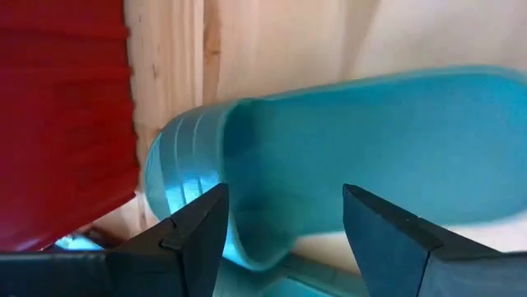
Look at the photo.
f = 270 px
How much lateral travel brings the tool tip in line with the sage green slide at (414, 135) in millimeters? Reply in plain English.
77mm right.
Determine the axial distance between the fingertips and the sage green slide at (414, 135). I need it in millimeters. Reply in plain English.
Still 53mm.
From the hand camera, give the sage green slide at (414, 135)'s vertical offset from the gripper centerline. I need it in millimeters. Reply in plain English.
That's 11mm up, gripper frame.
